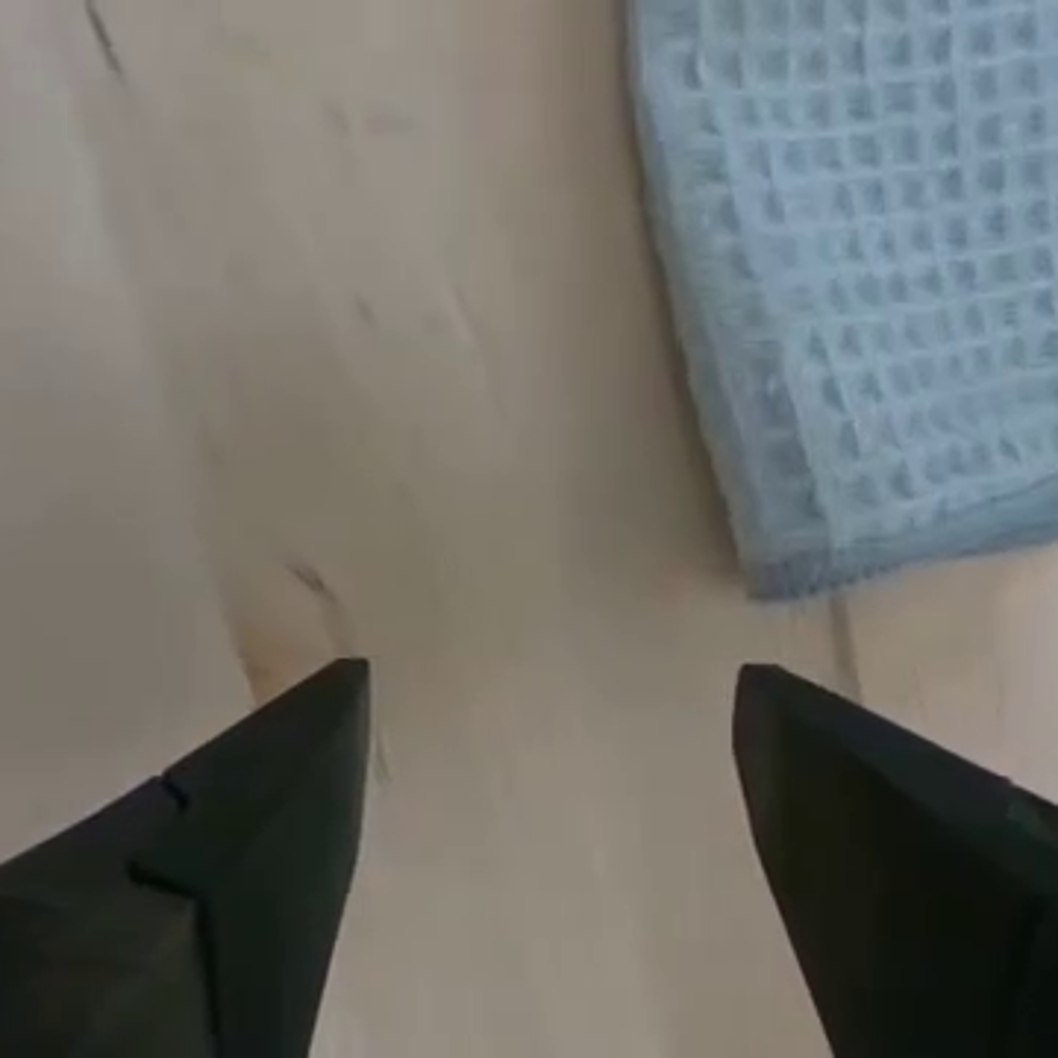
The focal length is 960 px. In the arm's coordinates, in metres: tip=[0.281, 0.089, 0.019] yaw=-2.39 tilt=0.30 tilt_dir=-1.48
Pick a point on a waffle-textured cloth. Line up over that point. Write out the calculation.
Waffle-textured cloth: at (1041, 218)
Spot straight below the gripper: (527, 637)
Error right in the picture: about 0.081 m
Error up in the picture: about 0.061 m
Picture right, in the arm's axes = (cos(yaw), sin(yaw)) = (cos(-2.39), sin(-2.39)) = (-0.731, -0.683)
Picture up, in the arm's axes = (-sin(yaw), cos(yaw)) = (0.683, -0.731)
Move = error right * picture right + error up * picture up = 0.081 * (-0.731, -0.683) + 0.061 * (0.683, -0.731) = (-0.018, -0.100) m
Goal = tip + move = (0.281, 0.089) + (-0.018, -0.100) = (0.263, -0.011) m
Distance to move = sqrt((-0.018)^2 + (-0.100)^2) = 0.102 m
Lined up before moving (within 0.02 m)? 0.102 >= 0.02, so no
